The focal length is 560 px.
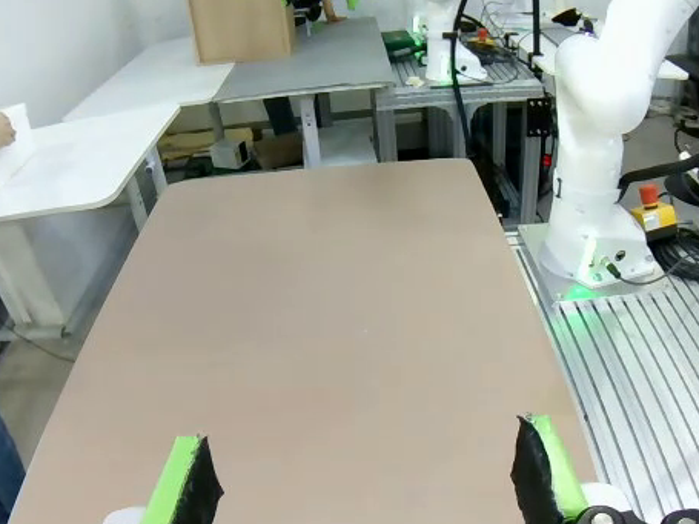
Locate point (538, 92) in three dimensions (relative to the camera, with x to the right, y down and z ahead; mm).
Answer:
(716, -633, 1953)

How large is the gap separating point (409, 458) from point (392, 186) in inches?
22.09

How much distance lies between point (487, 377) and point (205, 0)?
2.05 m

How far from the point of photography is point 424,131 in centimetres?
286.9

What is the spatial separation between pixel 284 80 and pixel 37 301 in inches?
54.73

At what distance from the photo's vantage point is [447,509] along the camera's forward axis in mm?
473

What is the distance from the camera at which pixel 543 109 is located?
2005 millimetres

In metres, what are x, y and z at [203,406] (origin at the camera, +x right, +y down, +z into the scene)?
(-0.163, 0.163, 0.597)

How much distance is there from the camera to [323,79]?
190.8 centimetres

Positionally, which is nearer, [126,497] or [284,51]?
[126,497]

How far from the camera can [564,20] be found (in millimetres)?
2538

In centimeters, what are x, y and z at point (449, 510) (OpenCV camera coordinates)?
(9.5, 22.7, 47.2)

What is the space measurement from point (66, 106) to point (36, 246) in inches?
28.28

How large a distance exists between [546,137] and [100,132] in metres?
1.61

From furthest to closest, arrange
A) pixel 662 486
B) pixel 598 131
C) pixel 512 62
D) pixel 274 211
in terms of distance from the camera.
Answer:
1. pixel 512 62
2. pixel 274 211
3. pixel 598 131
4. pixel 662 486

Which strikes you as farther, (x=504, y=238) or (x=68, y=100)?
(x=68, y=100)

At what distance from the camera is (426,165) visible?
1.04 meters

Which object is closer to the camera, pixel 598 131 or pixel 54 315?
pixel 598 131

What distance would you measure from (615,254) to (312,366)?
600 mm

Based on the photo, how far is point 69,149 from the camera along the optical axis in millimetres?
1365

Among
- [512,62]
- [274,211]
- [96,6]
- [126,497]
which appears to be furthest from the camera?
[96,6]

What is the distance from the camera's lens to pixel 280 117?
8.657 feet

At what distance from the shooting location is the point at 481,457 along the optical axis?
51.8 cm
